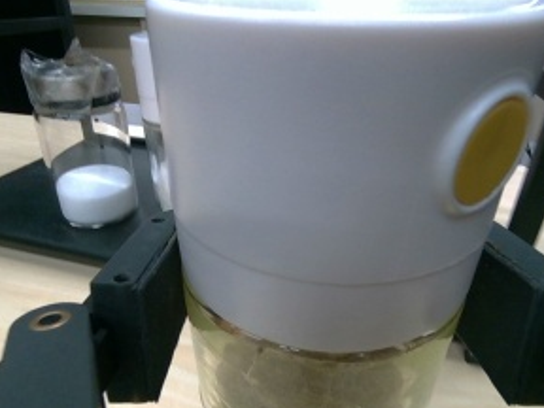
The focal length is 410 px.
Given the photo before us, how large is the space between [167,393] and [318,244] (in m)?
0.17

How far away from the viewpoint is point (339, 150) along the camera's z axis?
0.130 feet

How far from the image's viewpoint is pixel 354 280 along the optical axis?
0.155 feet

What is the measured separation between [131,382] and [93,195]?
0.801ft

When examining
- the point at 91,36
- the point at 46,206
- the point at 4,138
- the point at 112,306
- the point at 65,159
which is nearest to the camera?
the point at 112,306

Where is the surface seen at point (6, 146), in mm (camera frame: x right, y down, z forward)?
(-306, -66, 476)

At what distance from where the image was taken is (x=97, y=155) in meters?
0.28

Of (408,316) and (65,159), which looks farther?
(65,159)

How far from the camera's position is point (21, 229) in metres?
0.29

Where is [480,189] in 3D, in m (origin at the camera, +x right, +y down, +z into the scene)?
(0.023, -0.002, 0.045)

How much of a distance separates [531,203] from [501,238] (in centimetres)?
9.8

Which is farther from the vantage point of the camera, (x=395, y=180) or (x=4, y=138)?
(x=4, y=138)

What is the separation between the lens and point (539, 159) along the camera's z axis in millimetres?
152

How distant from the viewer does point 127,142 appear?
0.30 m

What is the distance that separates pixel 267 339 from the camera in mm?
55

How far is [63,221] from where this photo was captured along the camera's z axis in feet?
1.00

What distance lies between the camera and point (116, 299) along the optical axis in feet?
0.20

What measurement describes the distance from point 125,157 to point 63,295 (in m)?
0.10

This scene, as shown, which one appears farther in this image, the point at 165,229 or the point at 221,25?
the point at 165,229

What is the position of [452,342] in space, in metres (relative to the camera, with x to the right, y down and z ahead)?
(0.097, 0.075, 0.218)

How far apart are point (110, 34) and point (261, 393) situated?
73.93 inches

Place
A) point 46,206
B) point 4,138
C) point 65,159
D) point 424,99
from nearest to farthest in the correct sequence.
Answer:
point 424,99
point 65,159
point 46,206
point 4,138

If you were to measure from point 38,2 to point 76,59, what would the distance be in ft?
4.76
